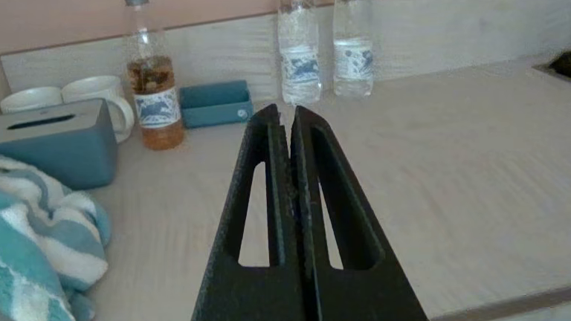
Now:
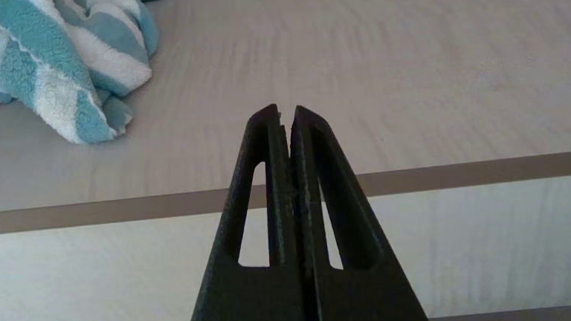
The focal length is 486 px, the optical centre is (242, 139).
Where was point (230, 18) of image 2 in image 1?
[170, 202]
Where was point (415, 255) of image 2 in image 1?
out of view
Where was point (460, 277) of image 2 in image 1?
out of view
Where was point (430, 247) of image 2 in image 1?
out of view
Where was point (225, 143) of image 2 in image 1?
out of view
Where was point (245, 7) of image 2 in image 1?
[183, 190]
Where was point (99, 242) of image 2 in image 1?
out of view
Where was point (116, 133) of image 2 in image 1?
out of view
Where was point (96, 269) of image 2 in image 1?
out of view
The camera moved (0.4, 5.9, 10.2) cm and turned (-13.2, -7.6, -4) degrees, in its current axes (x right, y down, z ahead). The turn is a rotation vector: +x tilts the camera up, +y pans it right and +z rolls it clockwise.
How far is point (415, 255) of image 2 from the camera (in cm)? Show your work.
In image 1: out of view, so can't triangulate
Depth ≈ 31.9 cm
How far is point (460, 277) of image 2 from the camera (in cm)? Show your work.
In image 1: out of view, so can't triangulate
Depth ≈ 33.5 cm
